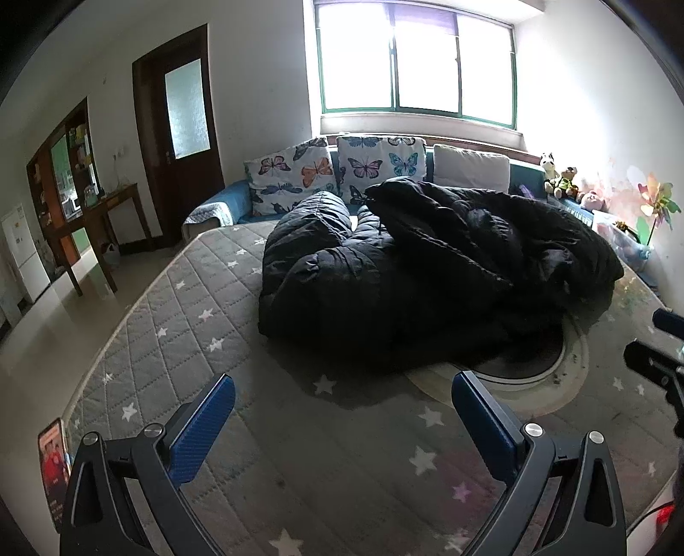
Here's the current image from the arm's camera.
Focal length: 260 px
Does the camera see point (x=526, y=320) at a greater distance than point (x=521, y=453)? Format: JSON
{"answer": true}

Where along the depth axis is point (x=361, y=484), counting from the camera? (Unit: m) Round it. Format: JSON
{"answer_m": 0.21}

What's the length of the vector from point (x=371, y=85) to point (x=477, y=241)? (Unit: m) Round it. Format: JSON
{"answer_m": 3.47}

I'm wondering how far point (x=526, y=320) is from point (x=119, y=361). (Unit: m) Round it. Format: JSON
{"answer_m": 0.70}

Camera distance of point (x=477, y=241)? (Unit: m) Round it. Format: JSON
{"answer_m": 0.33}

